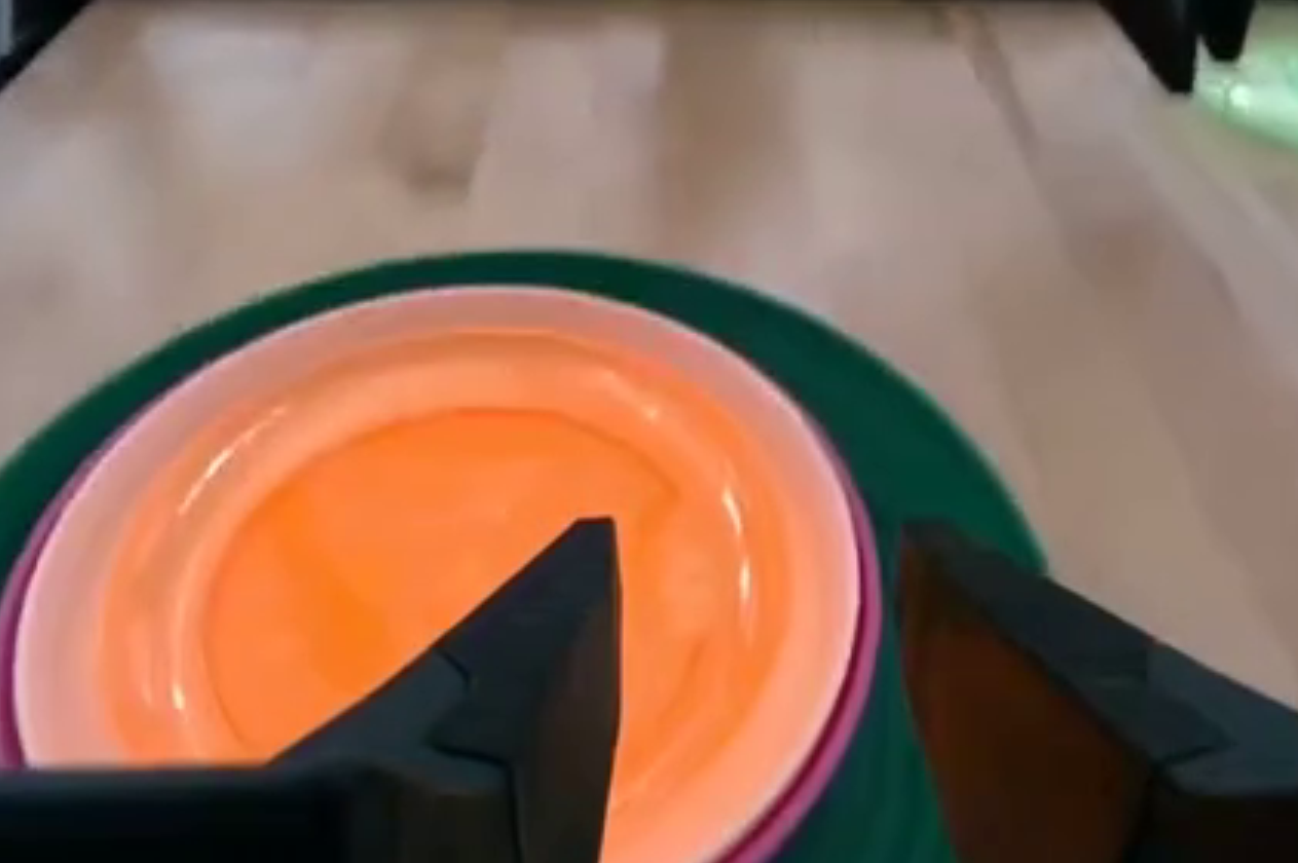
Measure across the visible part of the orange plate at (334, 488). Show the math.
Physical size ≈ 17.9 cm
Edges: (98, 466), (840, 685)
Apparent size = √((840 − 98)² + (685 − 466)²) = 774 px
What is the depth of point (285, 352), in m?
0.273
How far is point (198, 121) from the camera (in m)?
0.448
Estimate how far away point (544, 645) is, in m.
0.076
